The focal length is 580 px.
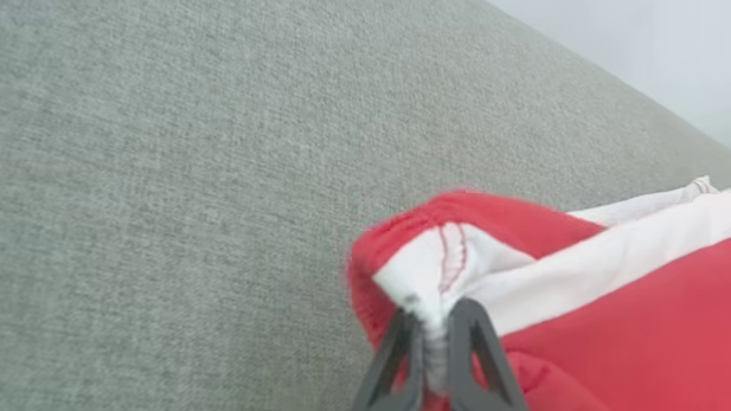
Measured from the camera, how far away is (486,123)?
259 millimetres

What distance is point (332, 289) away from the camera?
165 millimetres

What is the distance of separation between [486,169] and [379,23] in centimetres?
8.0

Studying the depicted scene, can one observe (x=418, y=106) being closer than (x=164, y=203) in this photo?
No

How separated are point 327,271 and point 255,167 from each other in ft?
0.124

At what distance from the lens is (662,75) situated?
0.611 meters

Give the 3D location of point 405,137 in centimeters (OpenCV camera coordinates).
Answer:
(1.6, -2.4, 22.2)

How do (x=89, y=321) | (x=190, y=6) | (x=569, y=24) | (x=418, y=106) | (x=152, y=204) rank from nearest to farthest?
(x=89, y=321) → (x=152, y=204) → (x=190, y=6) → (x=418, y=106) → (x=569, y=24)

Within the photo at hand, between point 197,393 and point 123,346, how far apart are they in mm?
19

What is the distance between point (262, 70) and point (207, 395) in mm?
113

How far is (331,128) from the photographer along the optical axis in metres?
0.204

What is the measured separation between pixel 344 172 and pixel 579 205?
0.122 meters

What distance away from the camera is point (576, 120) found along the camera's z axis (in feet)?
1.031

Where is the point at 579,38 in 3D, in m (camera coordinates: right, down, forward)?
(0.211, -0.163, 0.578)

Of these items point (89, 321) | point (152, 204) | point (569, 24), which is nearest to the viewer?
point (89, 321)

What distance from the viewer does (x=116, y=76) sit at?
0.172m

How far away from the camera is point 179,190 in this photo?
0.526ft

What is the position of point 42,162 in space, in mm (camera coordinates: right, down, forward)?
(-76, -9, 147)

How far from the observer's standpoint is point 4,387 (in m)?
0.115

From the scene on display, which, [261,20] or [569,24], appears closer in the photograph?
[261,20]

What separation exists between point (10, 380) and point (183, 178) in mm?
66

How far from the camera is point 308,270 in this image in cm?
16.6
